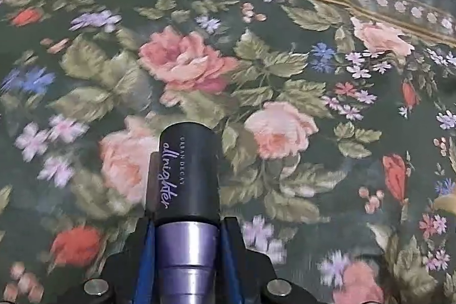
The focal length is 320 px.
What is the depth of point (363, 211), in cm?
12.6
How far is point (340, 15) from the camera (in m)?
0.21
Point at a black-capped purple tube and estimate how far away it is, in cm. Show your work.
Position in the image: (186, 215)
Opposite edges: (155, 235), (218, 235)
Apparent span = 218 - 155 = 63 px
True span ~ 2.3 cm
Depth = focal length * true span / apparent span = 320 * 2.3 / 63 = 11.7 cm
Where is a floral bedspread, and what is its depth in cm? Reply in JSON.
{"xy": [352, 85], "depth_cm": 17.9}
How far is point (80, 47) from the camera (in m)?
0.15
